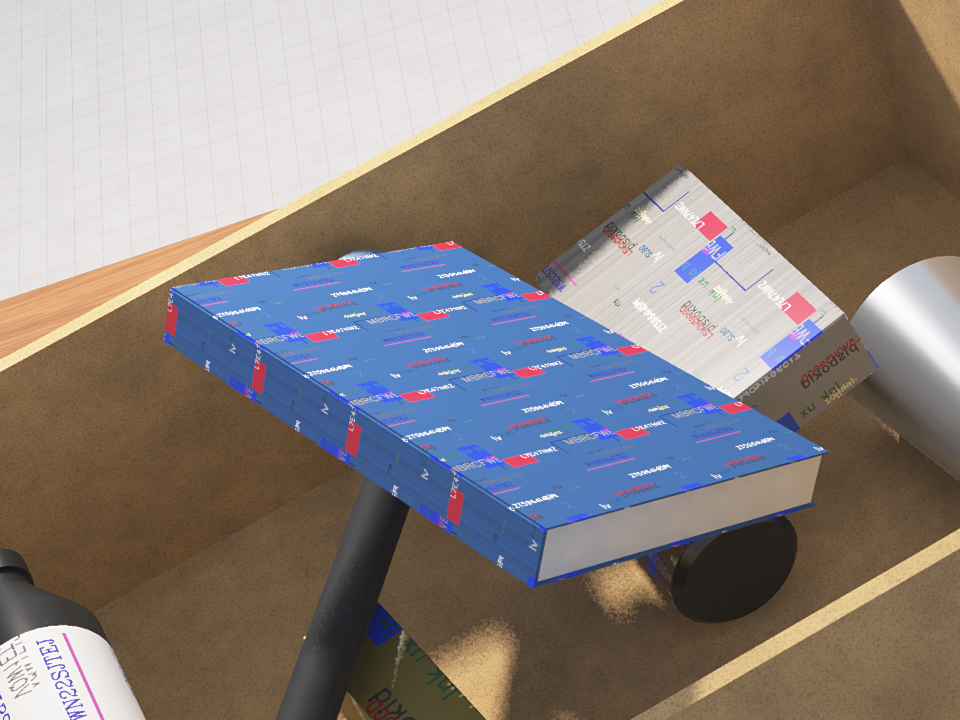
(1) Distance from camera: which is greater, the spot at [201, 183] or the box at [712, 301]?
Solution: the spot at [201, 183]
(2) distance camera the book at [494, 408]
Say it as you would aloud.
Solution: one hundred six centimetres
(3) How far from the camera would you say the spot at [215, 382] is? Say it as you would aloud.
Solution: one hundred twenty-eight centimetres
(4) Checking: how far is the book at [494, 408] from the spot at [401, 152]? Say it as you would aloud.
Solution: twenty-four centimetres
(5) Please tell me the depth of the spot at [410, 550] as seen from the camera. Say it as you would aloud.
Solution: one hundred thirty centimetres
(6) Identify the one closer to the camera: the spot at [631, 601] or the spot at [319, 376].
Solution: the spot at [319, 376]
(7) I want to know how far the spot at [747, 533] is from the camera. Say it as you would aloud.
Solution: one hundred sixteen centimetres
